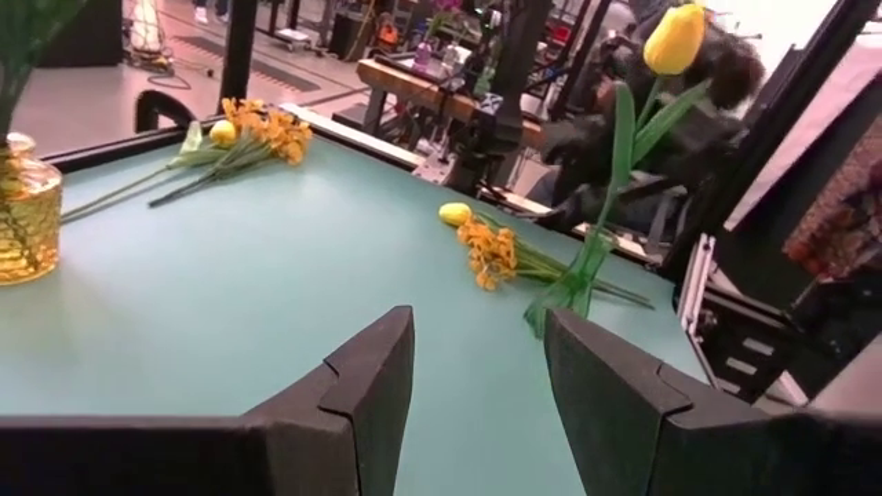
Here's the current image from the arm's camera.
How far is the yellow tulip near (671, 46) from my fingertips? Use centimeters.
Answer:
Approx. 40.3 centimetres
Should the hand be moved left or right to match up with the yellow vase near (29, 177)?
Answer:
Left
Please tell me the depth of the yellow vase near (29, 177) as seen from the camera. Use centimeters.
Answer:
Approx. 31.4 centimetres
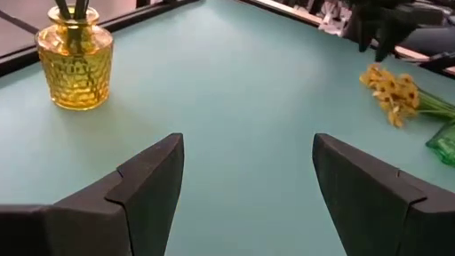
How far is the yellow vase from my fingertips? Use centimeters.
Answer:
Approx. 24.9 centimetres
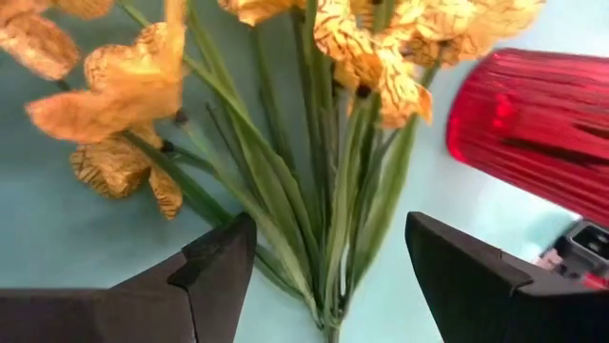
How far is the red vase from my fingertips? Use centimeters.
Answer:
Approx. 8.9 centimetres
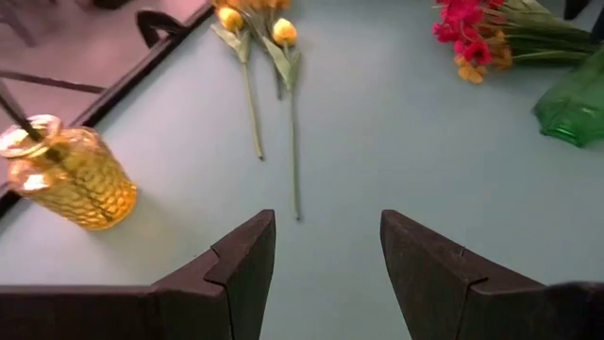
How far is the green vase near (569, 108) from my fingertips? Use centimeters.
Answer:
Approx. 30.1 centimetres
